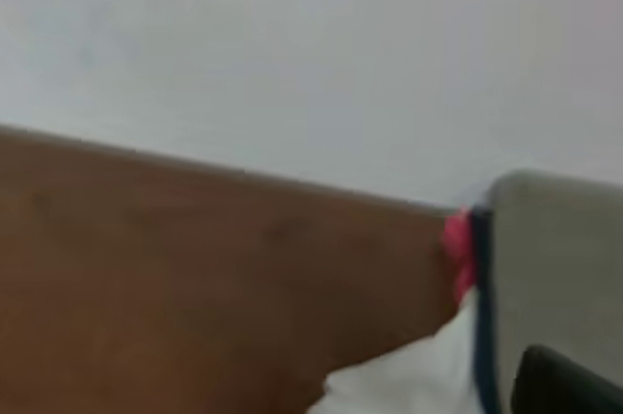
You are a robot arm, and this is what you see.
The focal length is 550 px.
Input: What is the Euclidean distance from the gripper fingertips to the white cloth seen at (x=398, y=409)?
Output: Approx. 14.3 inches.
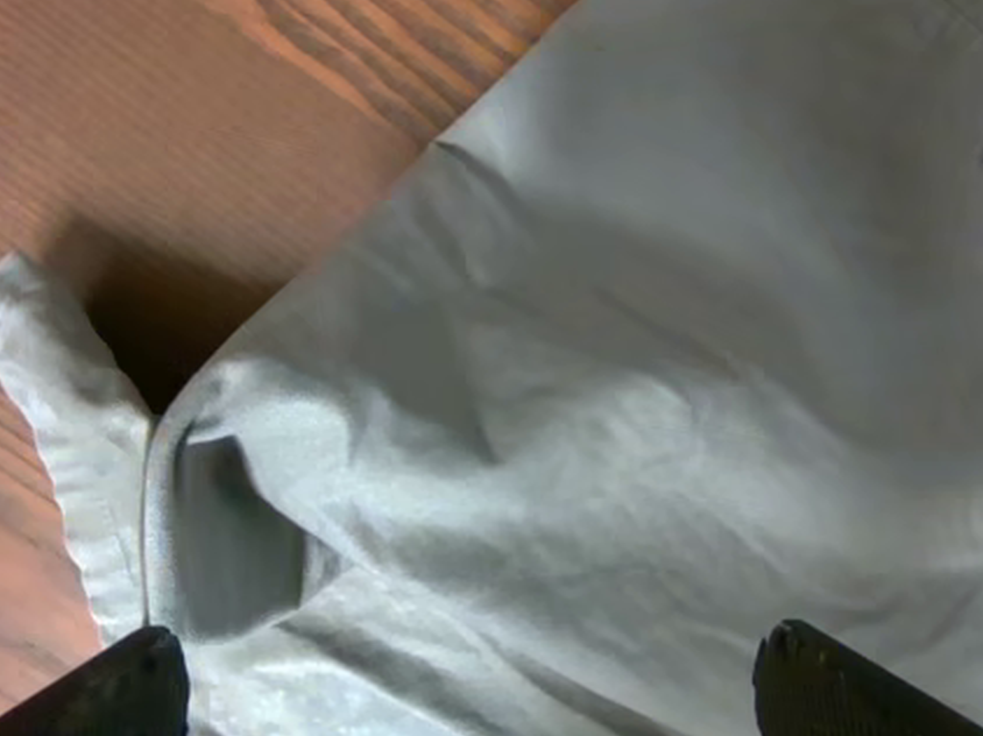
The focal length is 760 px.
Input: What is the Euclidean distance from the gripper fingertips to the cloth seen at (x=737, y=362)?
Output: Approx. 6.9 inches.
